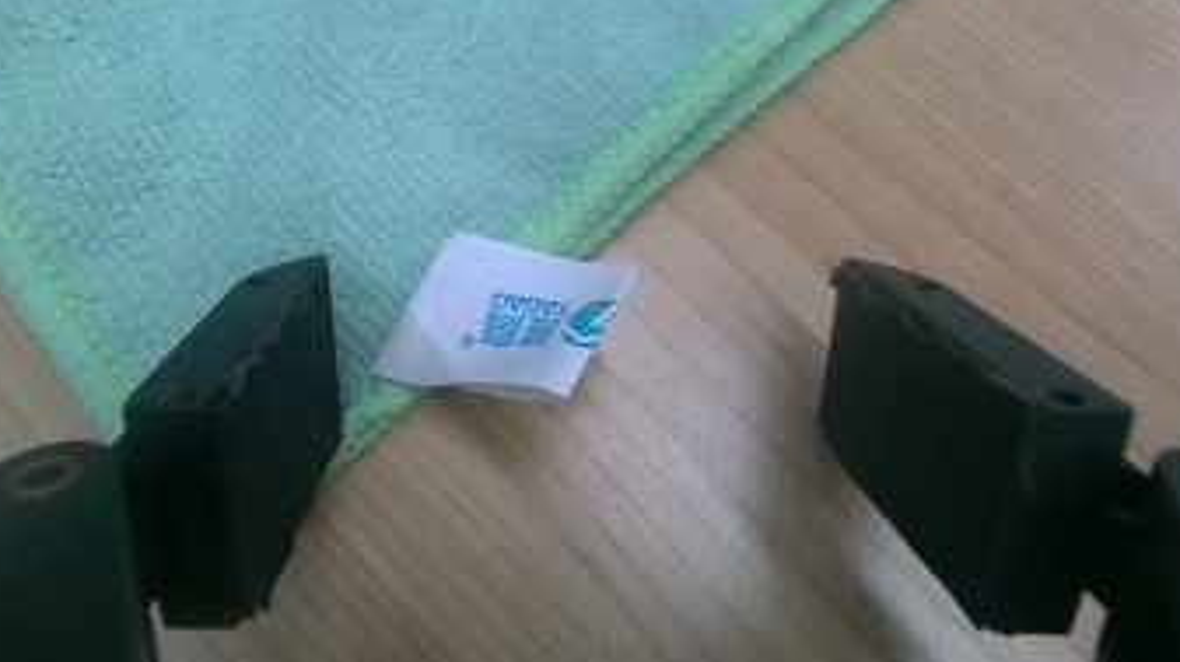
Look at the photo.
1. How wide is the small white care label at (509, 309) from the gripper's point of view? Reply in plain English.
Measured across, the small white care label at (509, 309) comes to 2.7 centimetres.
